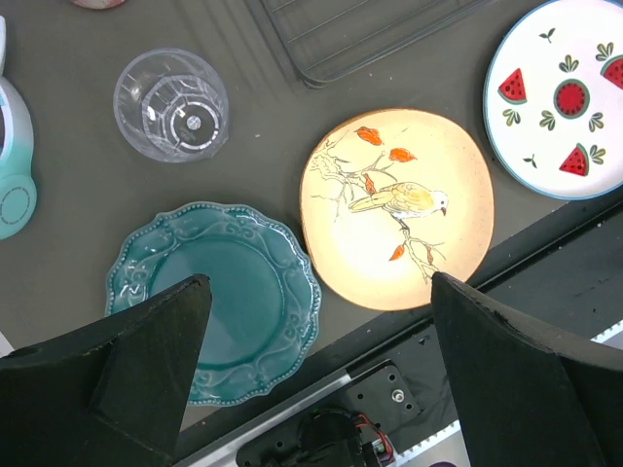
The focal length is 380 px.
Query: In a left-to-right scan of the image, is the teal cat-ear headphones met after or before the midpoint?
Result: Before
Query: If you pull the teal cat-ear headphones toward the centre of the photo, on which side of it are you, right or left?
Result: Right
